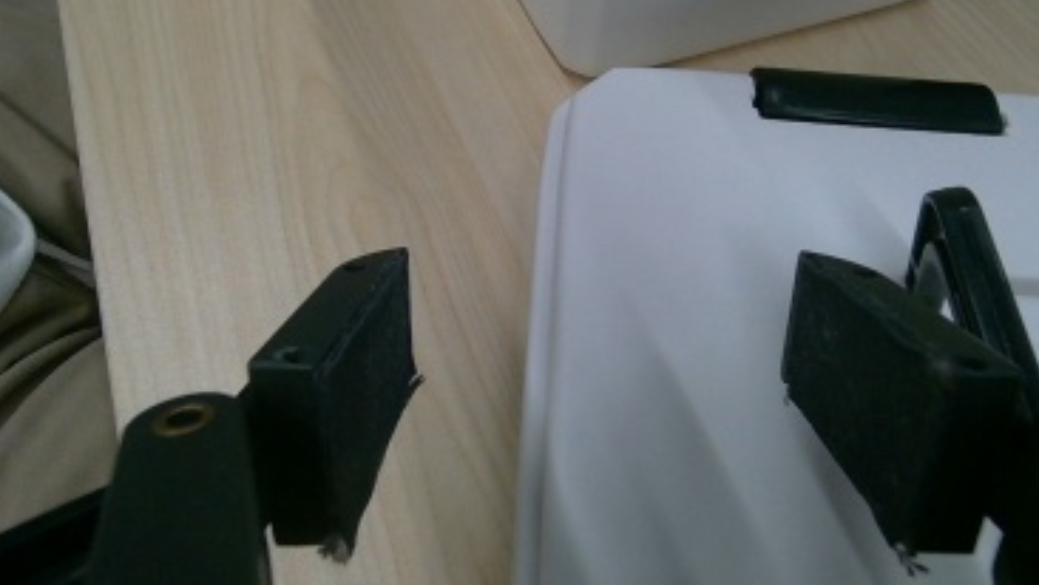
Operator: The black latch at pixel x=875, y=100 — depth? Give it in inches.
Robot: 6.6 in.
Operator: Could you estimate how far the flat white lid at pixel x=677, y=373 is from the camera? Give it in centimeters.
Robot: 13.2 cm.
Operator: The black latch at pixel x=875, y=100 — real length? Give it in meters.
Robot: 0.067 m.
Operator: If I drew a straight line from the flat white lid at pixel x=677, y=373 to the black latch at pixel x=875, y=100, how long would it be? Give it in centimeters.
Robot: 9.8 cm.
